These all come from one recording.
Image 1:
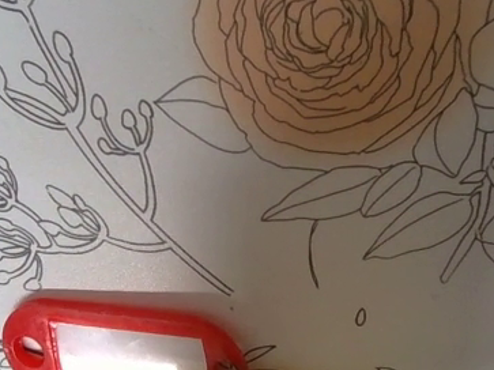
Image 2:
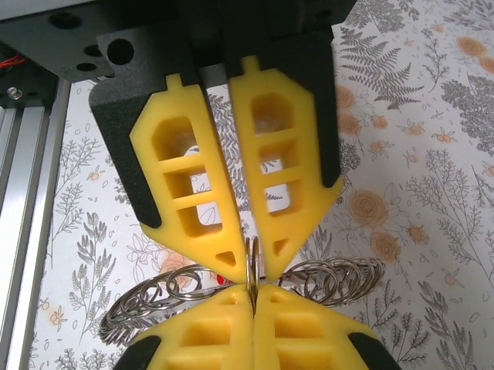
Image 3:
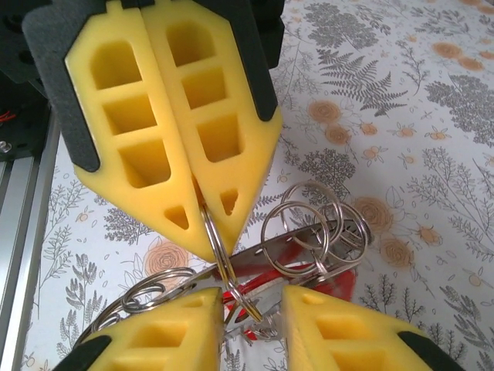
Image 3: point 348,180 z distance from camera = 31.4 centimetres
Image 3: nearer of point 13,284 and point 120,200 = point 120,200
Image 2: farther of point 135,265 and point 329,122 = point 135,265
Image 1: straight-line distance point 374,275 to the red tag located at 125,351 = 4.8 centimetres
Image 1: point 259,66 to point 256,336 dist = 4.7 centimetres
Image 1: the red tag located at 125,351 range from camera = 9.9 centimetres
